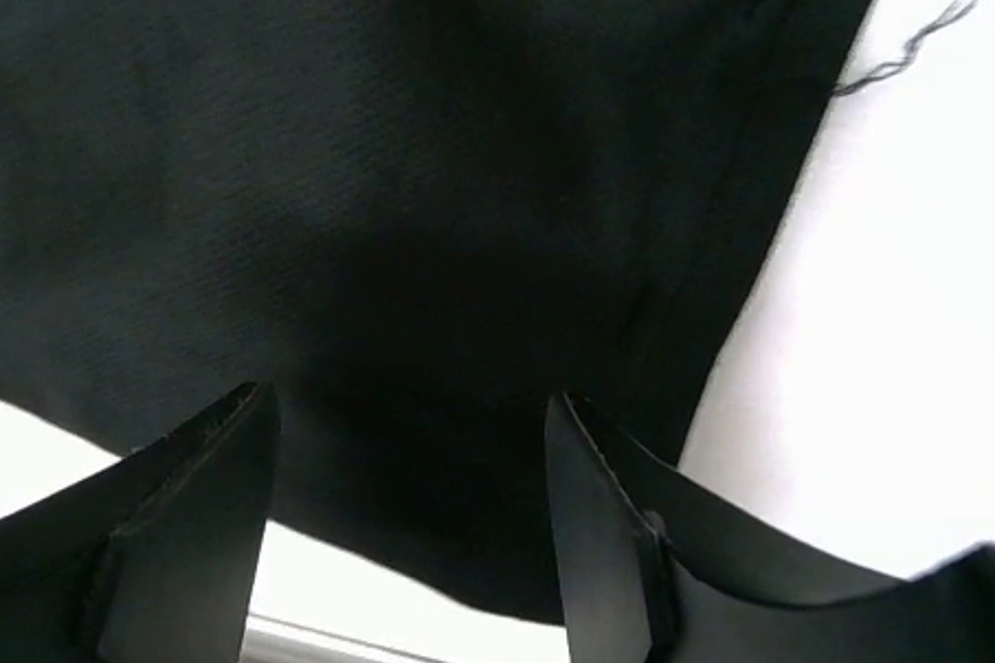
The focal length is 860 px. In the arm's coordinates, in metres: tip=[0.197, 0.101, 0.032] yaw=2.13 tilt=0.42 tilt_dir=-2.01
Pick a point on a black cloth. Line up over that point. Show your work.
Black cloth: at (403, 102)
Where the gripper would land: (441, 344)
Offset right in the image ≈ -0.006 m
Offset up in the image ≈ 0.050 m
Image right, in the arm's axes = (cos(yaw), sin(yaw)) = (cos(2.13), sin(2.13)) = (-0.531, 0.848)
Image up, in the arm's axes = (-sin(yaw), cos(yaw)) = (-0.848, -0.531)
Move = offset right * image right + offset up * image up = -0.006 * (-0.531, 0.848) + 0.050 * (-0.848, -0.531) = (-0.039, -0.032) m
Target = tip + move = (0.197, 0.101) + (-0.039, -0.032) = (0.158, 0.069) m
Distance to move = sqrt((-0.039)^2 + (-0.032)^2) = 0.050 m
Lined up before moving (within 0.02 m)? 0.050 >= 0.02, so no
